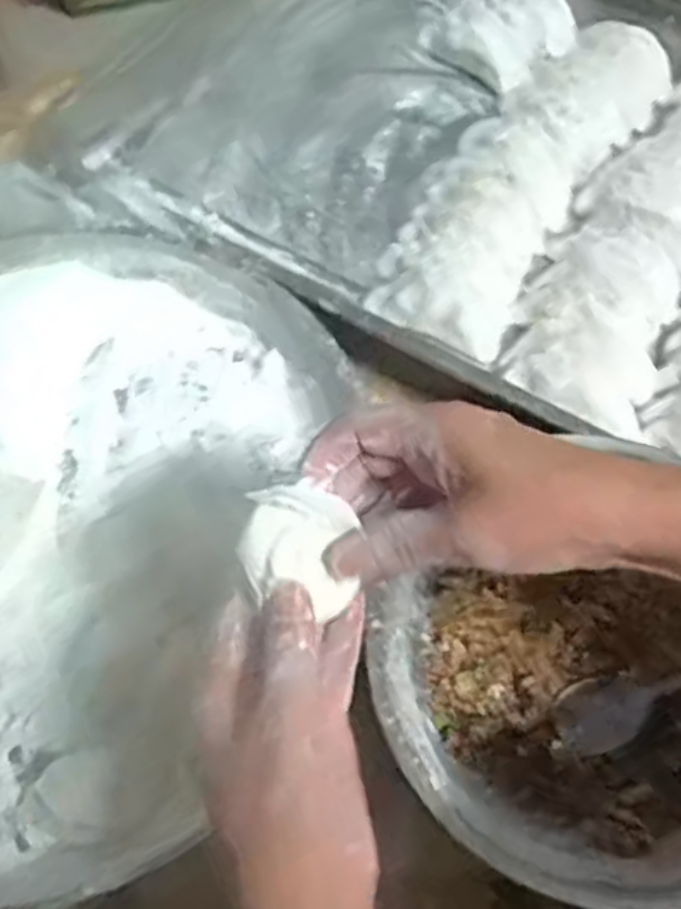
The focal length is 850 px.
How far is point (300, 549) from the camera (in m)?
0.335
